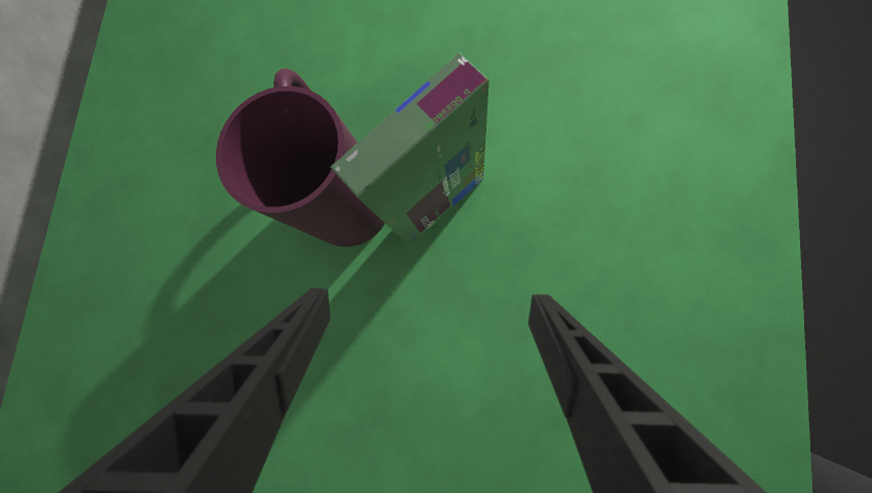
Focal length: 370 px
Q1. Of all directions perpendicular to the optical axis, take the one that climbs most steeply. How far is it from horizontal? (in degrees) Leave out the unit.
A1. 11

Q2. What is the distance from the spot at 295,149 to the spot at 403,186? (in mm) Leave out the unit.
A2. 110

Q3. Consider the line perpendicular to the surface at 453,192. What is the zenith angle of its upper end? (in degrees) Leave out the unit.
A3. 90

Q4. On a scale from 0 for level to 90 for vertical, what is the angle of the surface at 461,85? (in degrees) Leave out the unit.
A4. 0

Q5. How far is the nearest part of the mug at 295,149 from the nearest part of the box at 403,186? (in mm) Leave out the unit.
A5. 8

